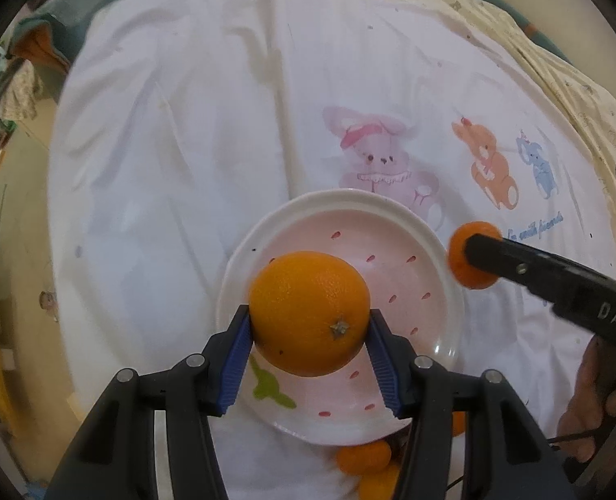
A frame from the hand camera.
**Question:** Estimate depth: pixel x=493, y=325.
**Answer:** roughly 0.200 metres

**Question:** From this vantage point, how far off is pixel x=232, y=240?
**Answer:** roughly 0.184 metres

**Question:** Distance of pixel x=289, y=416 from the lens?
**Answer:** roughly 0.148 metres

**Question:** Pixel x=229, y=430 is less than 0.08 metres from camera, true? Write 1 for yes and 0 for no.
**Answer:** 0

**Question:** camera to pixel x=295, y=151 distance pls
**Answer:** roughly 0.209 metres

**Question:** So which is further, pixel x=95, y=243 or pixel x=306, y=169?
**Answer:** pixel x=306, y=169

